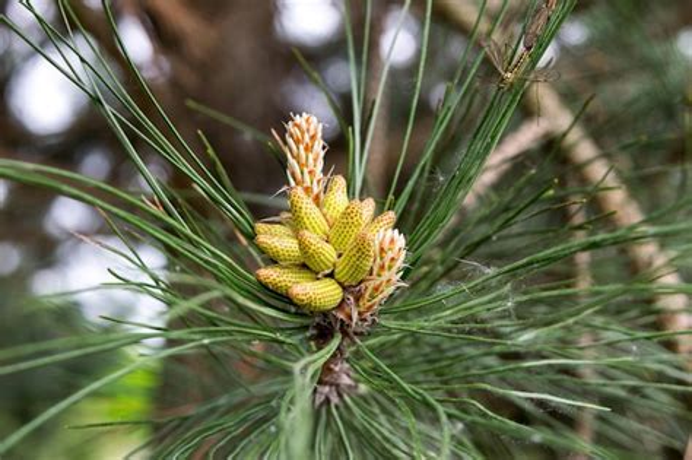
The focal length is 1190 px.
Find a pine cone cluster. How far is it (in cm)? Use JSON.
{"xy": [327, 237], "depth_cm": 32.6}
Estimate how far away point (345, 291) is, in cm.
32.5
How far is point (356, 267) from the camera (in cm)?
31.6
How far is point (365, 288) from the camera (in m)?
0.323
